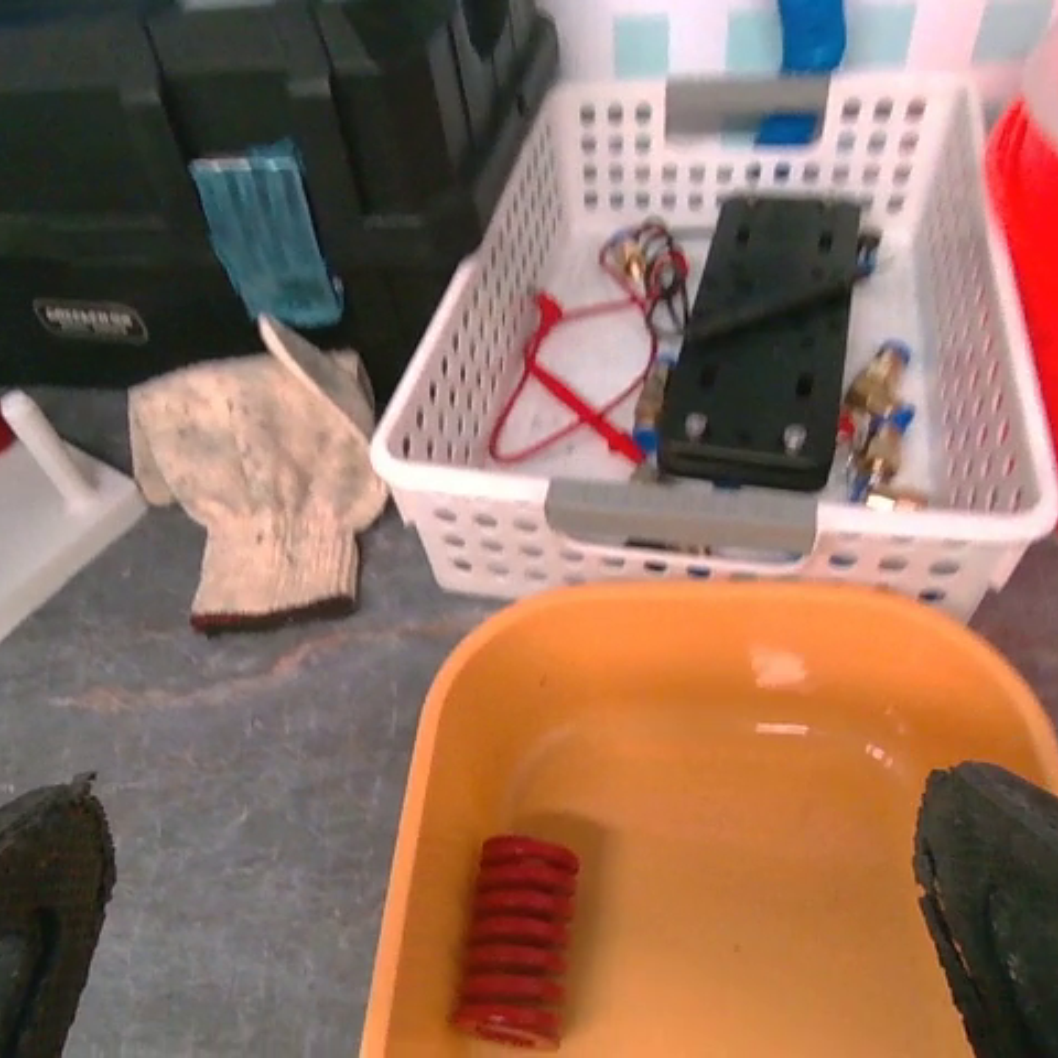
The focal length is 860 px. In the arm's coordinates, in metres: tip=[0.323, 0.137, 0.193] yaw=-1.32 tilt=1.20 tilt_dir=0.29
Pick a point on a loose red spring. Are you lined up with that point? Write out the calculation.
Loose red spring: pixel (516, 937)
Going straight down, the gripper lands: below the image
Offset right in the image ≈ -0.012 m
Offset up in the image ≈ 0.033 m
Image right, in the arm's axes = (cos(yaw), sin(yaw)) = (cos(-1.32), sin(-1.32)) = (0.248, -0.969)
Image up, in the arm's axes = (-sin(yaw), cos(yaw)) = (0.969, 0.248)
Move = offset right × image right + offset up × image up = -0.012 × (0.248, -0.969) + 0.033 × (0.969, 0.248) = (0.029, 0.020) m
Target = tip + move = (0.323, 0.137) + (0.029, 0.020) = (0.352, 0.157) m
Length of the move = √(0.029² + 0.020²) = 0.035 m
Lined up (within 0.02 m)? 0.035 ≥ 0.02, so no
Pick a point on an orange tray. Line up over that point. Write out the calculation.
Orange tray: pixel (708, 640)
Going straight down, the gripper lands: below the image
Offset right in the image ≈ 0.050 m
Offset up in the image ≈ 0.111 m
Image right, in the arm's axes = (cos(yaw), sin(yaw)) = (cos(-1.32), sin(-1.32)) = (0.248, -0.969)
Image up, in the arm's axes = (-sin(yaw), cos(yaw)) = (0.969, 0.248)
Move = offset right × image right + offset up × image up = 0.050 × (0.248, -0.969) + 0.111 × (0.969, 0.248) = (0.120, -0.021) m
Target = tip + move = (0.323, 0.137) + (0.120, -0.021) = (0.443, 0.116) m
Length of the move = √(0.120² + (-0.021)²) = 0.122 m
Already lined up (within 0.02 m)? 0.122 ≥ 0.02, so no
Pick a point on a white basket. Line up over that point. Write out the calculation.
White basket: pixel (774, 519)
Going straight down, the gripper lands: below the image
Offset right in the image ≈ 0.069 m
Offset up in the image ≈ 0.125 m
Image right, in the arm's axes = (cos(yaw), sin(yaw)) = (cos(-1.32), sin(-1.32)) = (0.248, -0.969)
Image up, in the arm's axes = (-sin(yaw), cos(yaw)) = (0.969, 0.248)
Move = offset right × image right + offset up × image up = 0.069 × (0.248, -0.969) + 0.125 × (0.969, 0.248) = (0.138, -0.036) m
Target = tip + move = (0.323, 0.137) + (0.138, -0.036) = (0.461, 0.101) m
Length of the move = √(0.138² + (-0.036)²) = 0.143 m
Already lined up (within 0.02 m)? 0.143 ≥ 0.02, so no
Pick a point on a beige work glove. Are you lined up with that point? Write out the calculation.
Beige work glove: pixel (256, 486)
Going straight down, the gripper lands: below the image
Offset right in the image ≈ -0.114 m
Offset up in the image ≈ 0.205 m
Image right, in the arm's axes = (cos(yaw), sin(yaw)) = (cos(-1.32), sin(-1.32)) = (0.248, -0.969)
Image up, in the arm's axes = (-sin(yaw), cos(yaw)) = (0.969, 0.248)
Move = offset right × image right + offset up × image up = -0.114 × (0.248, -0.969) + 0.205 × (0.969, 0.248) = (0.170, 0.161) m
Target = tip + move = (0.323, 0.137) + (0.170, 0.161) = (0.493, 0.298) m
Length of the move = √(0.170² + 0.161²) = 0.234 m
Lined up (within 0.02 m)? 0.234 ≥ 0.02, so no
